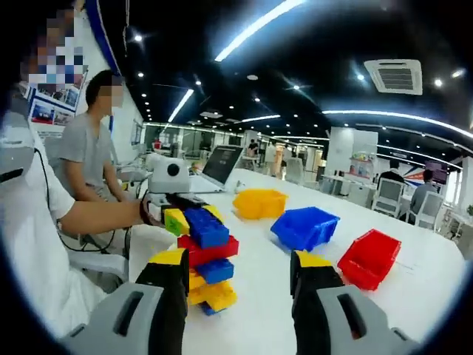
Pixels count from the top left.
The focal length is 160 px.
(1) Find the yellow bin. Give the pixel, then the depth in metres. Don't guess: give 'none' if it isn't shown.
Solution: (259, 202), 0.504 m
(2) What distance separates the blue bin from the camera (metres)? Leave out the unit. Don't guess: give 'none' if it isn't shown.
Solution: 0.448
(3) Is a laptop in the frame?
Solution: Yes
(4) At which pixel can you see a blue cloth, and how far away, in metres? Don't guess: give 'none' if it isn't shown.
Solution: none
